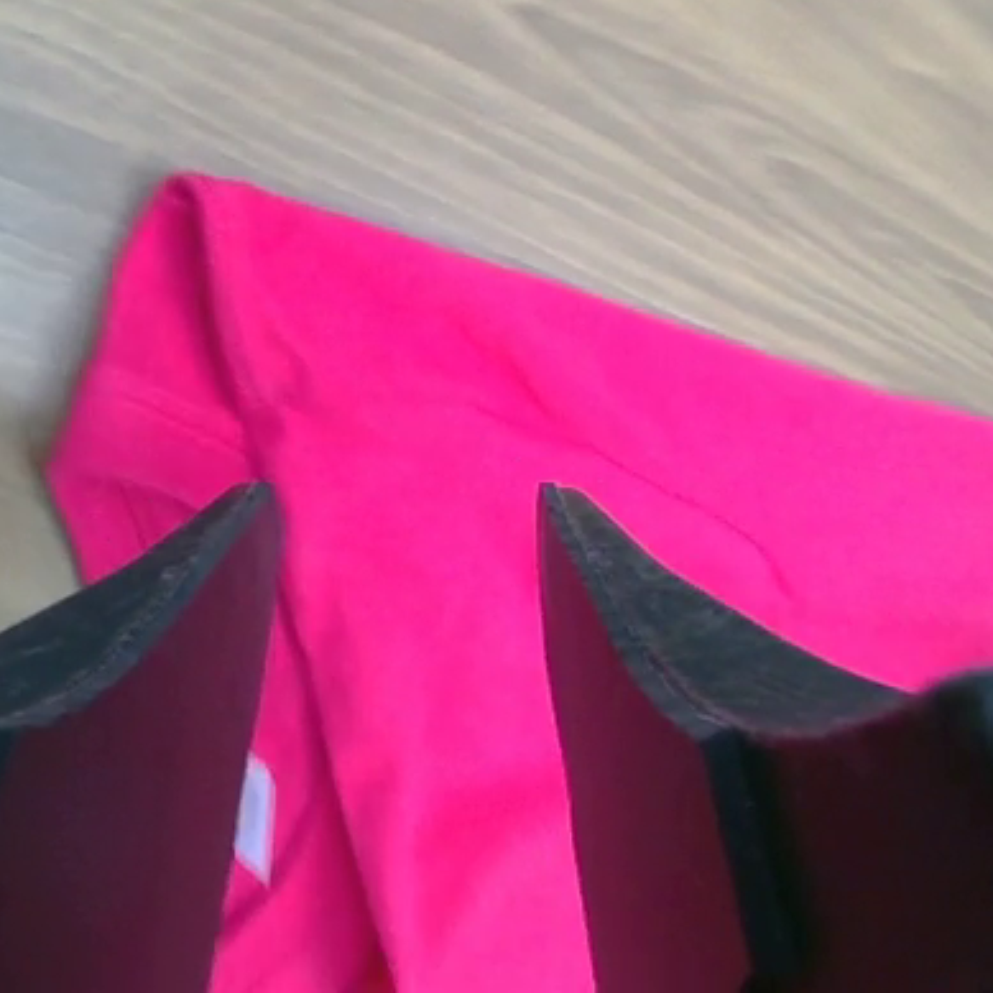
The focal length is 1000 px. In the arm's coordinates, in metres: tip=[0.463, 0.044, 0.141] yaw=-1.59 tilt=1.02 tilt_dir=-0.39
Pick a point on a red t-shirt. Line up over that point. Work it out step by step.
Red t-shirt: at (402, 381)
Spot straight below the gripper: (186, 473)
Gap right in the image: about 0.061 m
Gap up in the image: about 0.024 m
Image right, in the arm's axes = (cos(yaw), sin(yaw)) = (cos(-1.59), sin(-1.59)) = (-0.019, -1.000)
Image up, in the arm's axes = (-sin(yaw), cos(yaw)) = (1.000, -0.019)
Move = gap right * image right + gap up * image up = 0.061 * (-0.019, -1.000) + 0.024 * (1.000, -0.019) = (0.023, -0.061) m
New position = tip + move = (0.463, 0.044) + (0.023, -0.061) = (0.486, -0.017) m
Length of the move = sqrt(0.023^2 + (-0.061)^2) = 0.065 m
Lined up before moving (within 0.02 m)? 0.065 >= 0.02, so no
